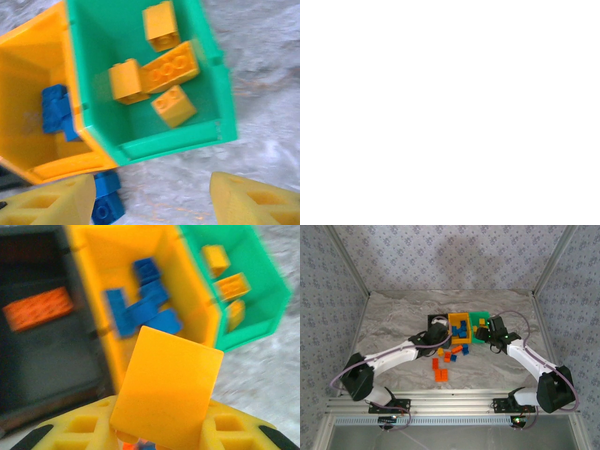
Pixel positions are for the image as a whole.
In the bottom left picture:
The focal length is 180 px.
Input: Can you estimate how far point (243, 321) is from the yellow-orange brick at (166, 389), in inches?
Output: 10.5
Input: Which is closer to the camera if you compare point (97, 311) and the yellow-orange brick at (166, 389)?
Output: yellow-orange brick at (166, 389)
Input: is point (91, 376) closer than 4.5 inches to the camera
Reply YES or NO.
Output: NO
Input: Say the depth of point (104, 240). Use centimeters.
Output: 21.4
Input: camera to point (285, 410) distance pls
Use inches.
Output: 10.8
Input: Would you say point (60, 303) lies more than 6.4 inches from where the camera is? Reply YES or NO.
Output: YES
